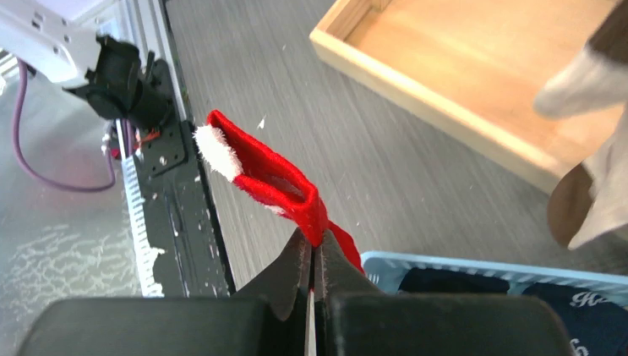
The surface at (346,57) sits 17.2 inches from the camera.
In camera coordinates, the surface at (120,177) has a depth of 22.4 inches.
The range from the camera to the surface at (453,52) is 17.5 inches.
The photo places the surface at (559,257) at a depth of 13.8 inches.
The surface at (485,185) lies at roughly 15.4 inches from the camera.
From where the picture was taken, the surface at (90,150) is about 24.0 inches away.
